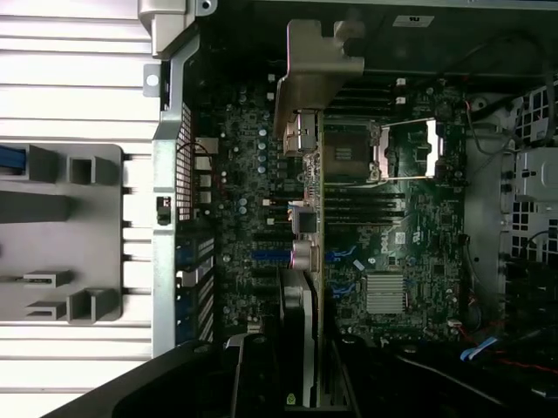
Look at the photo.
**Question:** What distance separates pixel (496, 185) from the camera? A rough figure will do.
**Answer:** 41cm

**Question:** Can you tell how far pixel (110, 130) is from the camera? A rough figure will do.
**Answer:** 40cm

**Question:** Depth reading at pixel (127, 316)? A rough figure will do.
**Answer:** 41cm

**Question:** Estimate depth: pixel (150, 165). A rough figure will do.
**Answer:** 40cm

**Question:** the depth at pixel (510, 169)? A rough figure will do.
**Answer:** 40cm

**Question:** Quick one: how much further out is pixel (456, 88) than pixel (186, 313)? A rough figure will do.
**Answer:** 12cm

